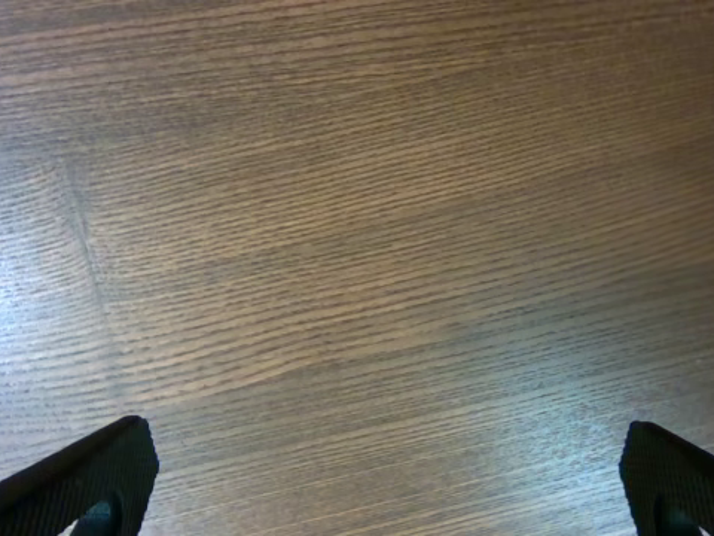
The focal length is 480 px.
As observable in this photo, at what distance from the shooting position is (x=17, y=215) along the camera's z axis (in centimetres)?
18.7

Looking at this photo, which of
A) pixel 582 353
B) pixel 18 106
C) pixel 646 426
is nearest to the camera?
pixel 646 426

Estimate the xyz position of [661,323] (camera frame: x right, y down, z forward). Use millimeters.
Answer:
(138, 25, 209)

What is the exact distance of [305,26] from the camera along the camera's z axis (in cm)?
18.7

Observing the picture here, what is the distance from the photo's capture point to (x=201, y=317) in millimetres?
195

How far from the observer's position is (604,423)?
21.2 cm

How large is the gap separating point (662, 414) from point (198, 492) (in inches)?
8.19

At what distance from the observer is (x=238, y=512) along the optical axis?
204mm

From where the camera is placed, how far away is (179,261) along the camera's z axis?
192mm

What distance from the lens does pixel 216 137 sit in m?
0.189

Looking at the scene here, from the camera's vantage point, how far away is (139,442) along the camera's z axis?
0.304 ft

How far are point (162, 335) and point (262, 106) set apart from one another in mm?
98

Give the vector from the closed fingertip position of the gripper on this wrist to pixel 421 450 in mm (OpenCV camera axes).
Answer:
(22, 44, 112)

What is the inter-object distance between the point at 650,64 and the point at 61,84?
0.774 feet

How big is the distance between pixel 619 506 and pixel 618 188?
0.147 metres

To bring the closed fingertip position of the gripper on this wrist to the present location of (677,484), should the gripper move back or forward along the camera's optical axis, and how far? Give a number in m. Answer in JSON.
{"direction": "back", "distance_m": 0.021}

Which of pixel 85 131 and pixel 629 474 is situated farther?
pixel 85 131

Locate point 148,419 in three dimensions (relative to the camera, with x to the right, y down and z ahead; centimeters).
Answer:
(-8.3, 6.0, 19.8)

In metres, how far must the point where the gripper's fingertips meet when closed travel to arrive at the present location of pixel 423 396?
0.114

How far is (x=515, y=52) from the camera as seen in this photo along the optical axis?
0.193 meters

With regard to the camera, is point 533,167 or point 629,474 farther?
point 533,167

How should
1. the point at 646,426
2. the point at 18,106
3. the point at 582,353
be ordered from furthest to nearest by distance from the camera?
the point at 582,353, the point at 18,106, the point at 646,426

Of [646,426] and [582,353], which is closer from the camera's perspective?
[646,426]

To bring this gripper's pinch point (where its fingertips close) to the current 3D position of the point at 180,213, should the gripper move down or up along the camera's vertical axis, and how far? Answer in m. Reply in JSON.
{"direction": "up", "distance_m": 0.055}

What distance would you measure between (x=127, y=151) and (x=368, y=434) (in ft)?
0.483

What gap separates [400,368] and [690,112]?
0.169m

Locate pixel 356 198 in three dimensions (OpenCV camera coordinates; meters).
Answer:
(0.000, -0.028, 0.195)
